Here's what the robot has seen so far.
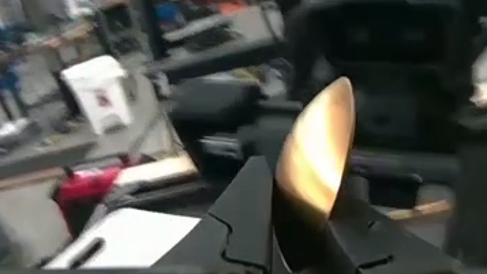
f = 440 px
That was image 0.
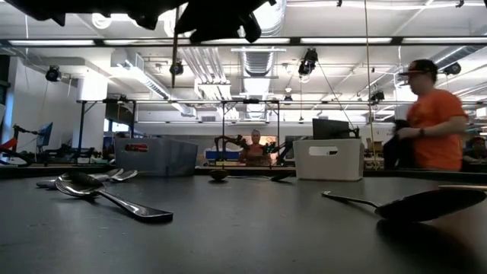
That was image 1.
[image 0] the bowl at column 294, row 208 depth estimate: 0.083 meters
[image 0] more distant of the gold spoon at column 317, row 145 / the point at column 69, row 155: The point at column 69, row 155
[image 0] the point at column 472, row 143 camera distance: 0.151 meters
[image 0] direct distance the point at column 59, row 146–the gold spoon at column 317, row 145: 4.108 meters
